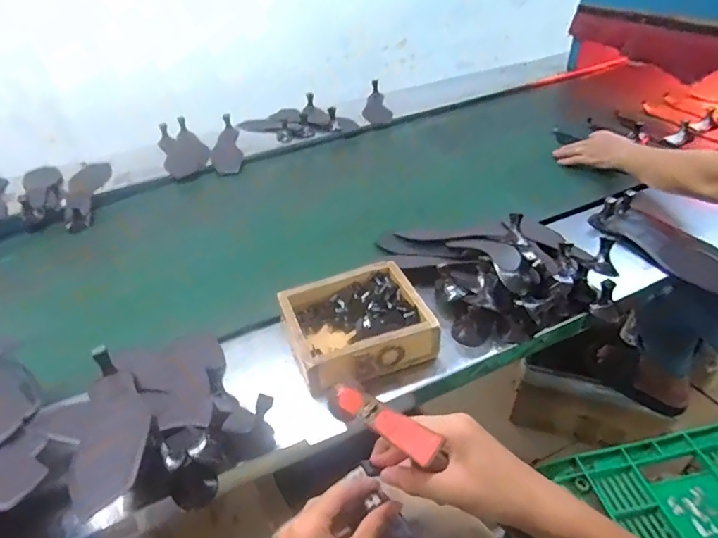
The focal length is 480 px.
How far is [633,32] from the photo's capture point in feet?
4.132

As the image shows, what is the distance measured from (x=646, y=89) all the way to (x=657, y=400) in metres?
0.810

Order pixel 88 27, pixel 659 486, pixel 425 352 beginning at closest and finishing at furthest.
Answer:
pixel 425 352
pixel 659 486
pixel 88 27

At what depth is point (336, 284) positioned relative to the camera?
68.5 centimetres

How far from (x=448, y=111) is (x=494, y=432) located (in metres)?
0.931

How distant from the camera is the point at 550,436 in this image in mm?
1403

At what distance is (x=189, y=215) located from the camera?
115.7 centimetres

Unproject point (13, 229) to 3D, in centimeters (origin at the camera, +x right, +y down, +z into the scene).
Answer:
(-72.6, -8.2, 96.9)

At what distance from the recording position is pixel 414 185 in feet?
4.080

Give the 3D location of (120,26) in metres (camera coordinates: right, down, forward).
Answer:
(-0.943, -0.956, 1.843)

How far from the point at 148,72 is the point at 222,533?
1.688 m

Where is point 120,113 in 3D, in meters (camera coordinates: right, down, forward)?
(-0.946, -0.615, 1.854)

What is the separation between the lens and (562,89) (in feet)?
4.308

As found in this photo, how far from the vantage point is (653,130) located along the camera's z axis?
1.130 metres

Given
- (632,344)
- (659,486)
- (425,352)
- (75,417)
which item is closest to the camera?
(75,417)

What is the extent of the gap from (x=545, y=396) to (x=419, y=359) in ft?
2.781

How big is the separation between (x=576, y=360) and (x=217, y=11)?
5.936ft

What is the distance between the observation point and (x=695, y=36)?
1146mm

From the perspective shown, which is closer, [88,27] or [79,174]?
[79,174]

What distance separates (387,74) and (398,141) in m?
1.037

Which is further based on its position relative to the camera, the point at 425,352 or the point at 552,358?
the point at 552,358

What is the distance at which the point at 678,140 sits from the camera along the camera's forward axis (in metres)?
1.118

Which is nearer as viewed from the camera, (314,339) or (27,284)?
(314,339)
